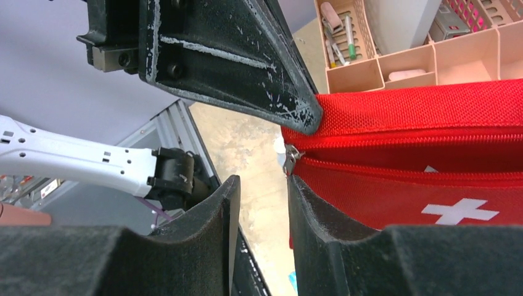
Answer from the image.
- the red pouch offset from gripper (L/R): right: 2.4 inches
